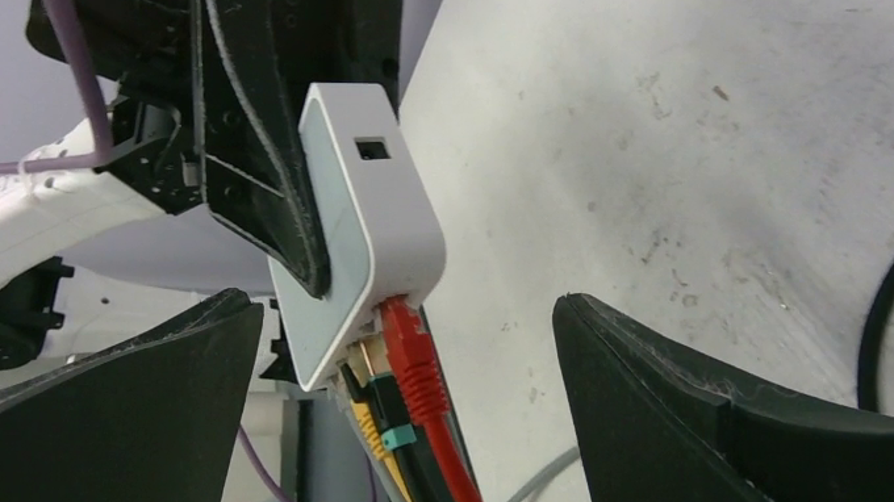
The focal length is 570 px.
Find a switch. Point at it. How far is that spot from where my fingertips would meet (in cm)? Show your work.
Where the fingertips would meet: pixel (404, 299), depth ≈ 14.9 cm
Switch: pixel (370, 242), depth ≈ 15.0 cm
Ahead = object depth − fingertip depth = 15.0 − 14.9 = 0.1 cm
Right of the fingertips ≈ -0.9 cm
Down from the fingertips ≈ -1.5 cm
Distance = √(ahead² + right² + down²) = √(0.1² + (-0.9)² + (-1.5)²) = 1.8 cm
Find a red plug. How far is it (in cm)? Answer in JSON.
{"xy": [414, 362], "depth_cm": 15.4}
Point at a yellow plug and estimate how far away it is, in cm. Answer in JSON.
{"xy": [367, 421], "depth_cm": 18.6}
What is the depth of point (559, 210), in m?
0.417
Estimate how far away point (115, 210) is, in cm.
35.5
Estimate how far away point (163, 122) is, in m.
0.317
